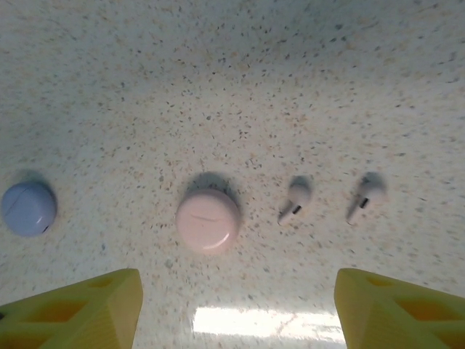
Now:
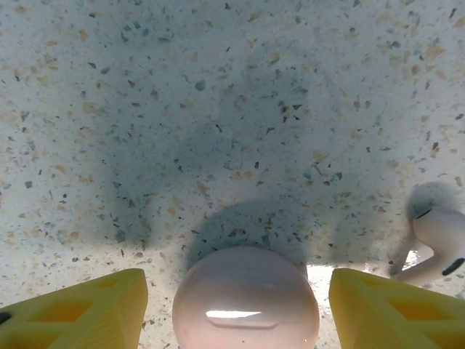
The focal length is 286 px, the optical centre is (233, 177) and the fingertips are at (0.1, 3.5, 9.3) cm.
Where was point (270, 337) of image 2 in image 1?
[214, 225]
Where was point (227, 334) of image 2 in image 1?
[196, 220]
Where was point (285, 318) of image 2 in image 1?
[221, 217]
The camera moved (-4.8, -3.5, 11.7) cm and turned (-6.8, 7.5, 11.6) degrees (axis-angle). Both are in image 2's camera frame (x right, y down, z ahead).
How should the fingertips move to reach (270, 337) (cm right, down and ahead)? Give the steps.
Same point in image 1: (214, 225)
Lens distortion: small
Corrected for the turn = (214, 225) rotated by (6.8, -7.5, -11.6) degrees = (183, 198)
Disparity in y = 198 - 337 = -139 px
Pixels from centre = 198 - 177 = 21 px
Depth = (focal length × move down - pixels from centre × move ahead) / disparity = (286 × (-3.5) - 21 × 11.7) / (-139) = (-1001 - 245.7) / (-139) = -1246.7 / (-139) = 9.0 cm
Right of the camera = (x - centre x) × depth / focal length = (270 - 233) × 9.0 / 286 = 1.2 cm
Down from the camera = (y - centre y) × depth / focal length = (337 - 177) × 9.0 / 286 = 5.0 cm
Offset = (right, down, depth) - fingertips = (1.2, 5.0, 9.0) - (0.1, 3.5, 9.3) = (1.1, 1.5, -0.3) cm
Between the fingers? maybe
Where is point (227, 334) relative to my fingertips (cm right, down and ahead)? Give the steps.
Same point in image 1: (196, 220)
Lens distortion: small
Corrected for the turn = (196, 220) rotated by (6.8, -7.5, -11.6) degrees = (164, 197)
Disparity in y = 197 - 334 = -137 px
Pixels from centre = 197 - 177 = 20 px
Depth = (focal length × move down - pixels from centre × move ahead) / disparity = (286 × (-3.5) - 20 × 11.7) / (-137) = (-1001 - 234) / (-137) = -1235 / (-137) = 9.0 cm
Right of the camera = (x - centre x) × depth / focal length = (227 - 233) × 9.0 / 286 = -0.2 cm
Down from the camera = (y - centre y) × depth / focal length = (334 - 177) × 9.0 / 286 = 4.9 cm
Offset = (right, down, depth) - fingertips = (-0.2, 4.9, 9.0) - (0.1, 3.5, 9.3) = (-0.3, 1.4, -0.3) cm
Between the fingers? maybe
